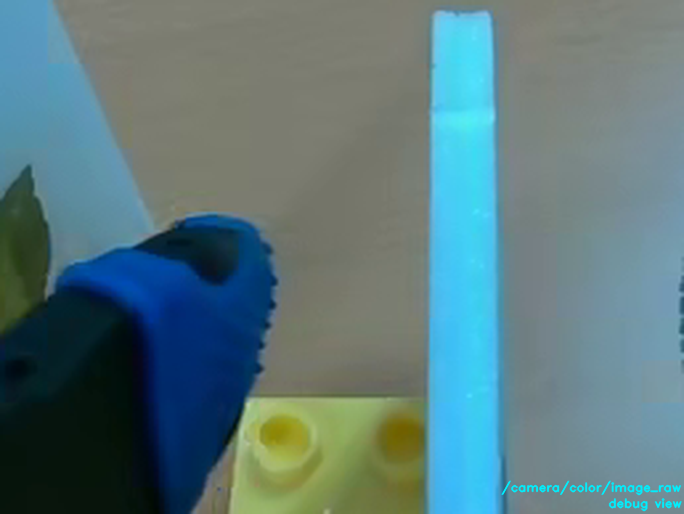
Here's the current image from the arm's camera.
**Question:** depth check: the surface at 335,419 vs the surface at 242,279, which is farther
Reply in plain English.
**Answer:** Comparing how far the surface at 335,419 and the surface at 242,279 are from the camera, the farther is the surface at 335,419.

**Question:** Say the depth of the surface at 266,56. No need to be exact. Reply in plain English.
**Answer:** The depth of the surface at 266,56 is 200 mm.

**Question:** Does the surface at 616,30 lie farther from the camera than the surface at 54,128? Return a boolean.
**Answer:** True

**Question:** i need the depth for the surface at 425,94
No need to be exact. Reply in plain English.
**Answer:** Looking through the camera, the surface at 425,94 is about 192 mm away.

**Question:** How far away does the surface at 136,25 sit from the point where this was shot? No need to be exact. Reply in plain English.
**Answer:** In camera coordinates, the surface at 136,25 has a depth of 208 mm.

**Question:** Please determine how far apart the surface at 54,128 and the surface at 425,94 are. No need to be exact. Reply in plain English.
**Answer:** The surface at 54,128 and the surface at 425,94 sit about 79 mm from each other.

